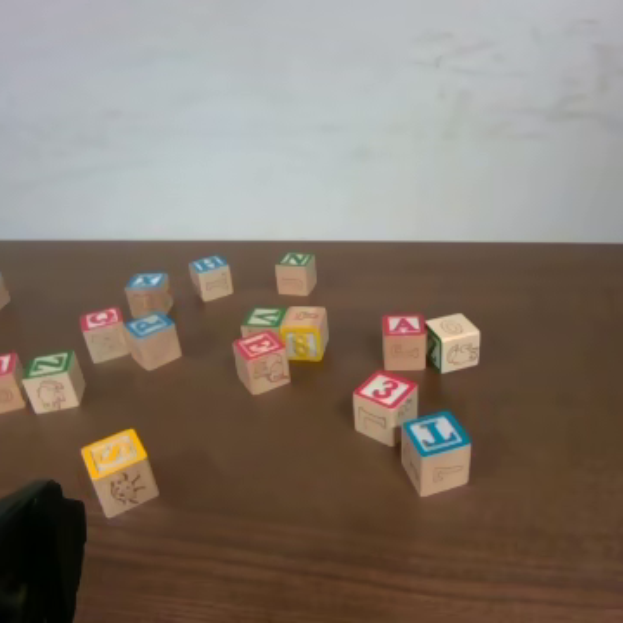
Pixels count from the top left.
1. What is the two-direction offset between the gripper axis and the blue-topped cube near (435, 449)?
4.6 cm right; 12.1 cm down
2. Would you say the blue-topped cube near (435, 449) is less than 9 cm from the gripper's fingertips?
no
